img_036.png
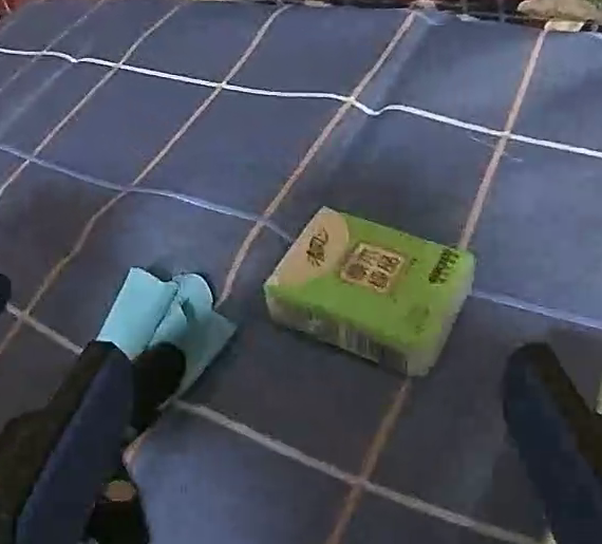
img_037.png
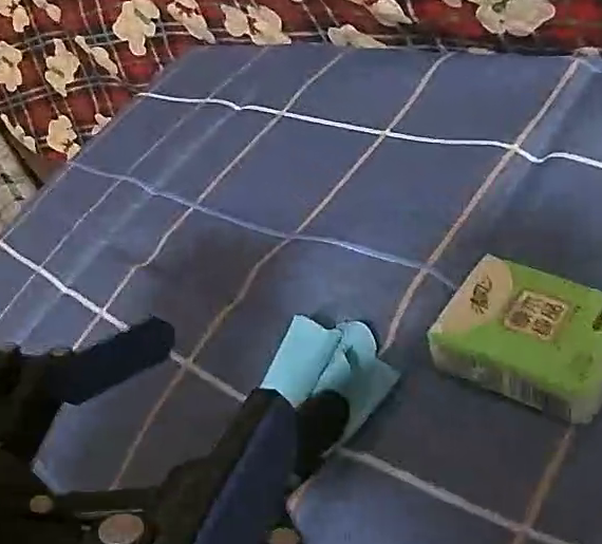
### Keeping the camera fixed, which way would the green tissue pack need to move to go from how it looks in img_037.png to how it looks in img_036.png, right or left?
left

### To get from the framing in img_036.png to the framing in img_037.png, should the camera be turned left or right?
left

